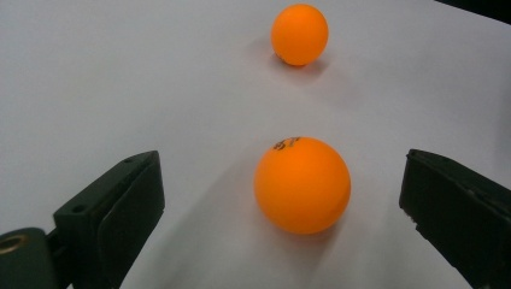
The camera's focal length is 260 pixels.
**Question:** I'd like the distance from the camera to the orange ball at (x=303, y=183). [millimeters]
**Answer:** 94 millimeters

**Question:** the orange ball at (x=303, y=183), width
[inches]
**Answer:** 1.5 inches

